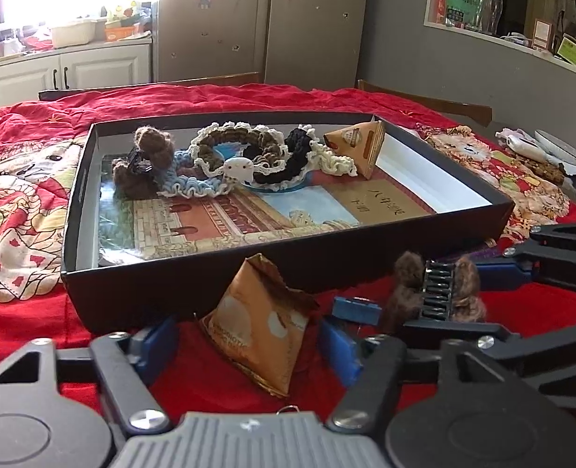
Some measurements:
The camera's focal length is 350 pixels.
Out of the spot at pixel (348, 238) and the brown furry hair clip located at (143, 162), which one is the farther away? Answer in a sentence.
My answer is the brown furry hair clip located at (143, 162).
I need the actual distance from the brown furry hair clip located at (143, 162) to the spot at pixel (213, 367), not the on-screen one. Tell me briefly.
~15.6 centimetres
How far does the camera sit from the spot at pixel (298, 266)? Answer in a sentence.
It's 17.4 centimetres away.
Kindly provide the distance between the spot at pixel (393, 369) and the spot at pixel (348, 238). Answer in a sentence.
They're about 10.1 centimetres apart.
